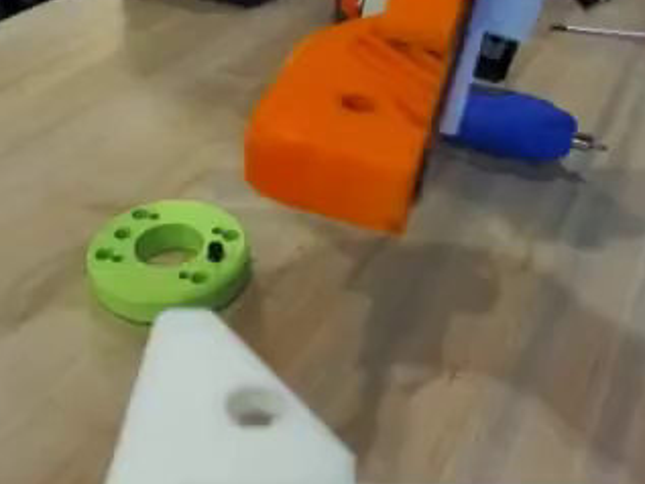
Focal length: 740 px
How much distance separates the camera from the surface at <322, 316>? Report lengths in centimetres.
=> 40.3
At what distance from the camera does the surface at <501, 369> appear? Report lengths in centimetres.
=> 37.6
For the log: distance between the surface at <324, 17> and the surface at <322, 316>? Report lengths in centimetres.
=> 41.7
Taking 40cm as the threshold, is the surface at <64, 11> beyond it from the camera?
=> yes
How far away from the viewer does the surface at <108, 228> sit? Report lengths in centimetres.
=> 42.7
